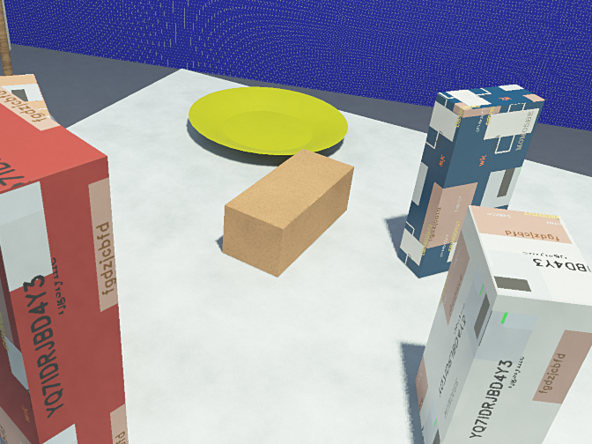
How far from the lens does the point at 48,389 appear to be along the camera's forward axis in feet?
1.110

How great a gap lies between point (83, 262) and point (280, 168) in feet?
1.150

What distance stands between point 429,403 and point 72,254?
0.271m

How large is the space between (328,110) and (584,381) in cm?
50.4

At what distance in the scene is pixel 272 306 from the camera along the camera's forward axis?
55.2 cm

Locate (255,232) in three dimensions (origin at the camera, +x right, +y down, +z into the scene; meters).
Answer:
(-0.038, 0.009, 0.574)

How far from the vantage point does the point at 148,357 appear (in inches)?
19.17

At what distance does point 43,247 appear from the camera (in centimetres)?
29.3

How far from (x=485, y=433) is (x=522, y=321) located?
9.4cm

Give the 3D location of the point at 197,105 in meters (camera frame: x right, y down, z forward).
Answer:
(-0.134, -0.159, 0.846)

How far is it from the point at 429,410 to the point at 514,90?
0.972 ft

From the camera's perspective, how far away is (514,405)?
1.230ft

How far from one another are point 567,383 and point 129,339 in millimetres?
323

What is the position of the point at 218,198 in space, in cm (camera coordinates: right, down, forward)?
(-8.7, -2.6, 69.1)

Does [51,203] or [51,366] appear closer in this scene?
[51,203]

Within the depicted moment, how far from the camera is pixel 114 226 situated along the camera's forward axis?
627 millimetres

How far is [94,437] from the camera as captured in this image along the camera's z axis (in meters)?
0.388

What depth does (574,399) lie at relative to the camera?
497 millimetres

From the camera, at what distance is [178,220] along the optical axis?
25.50 inches
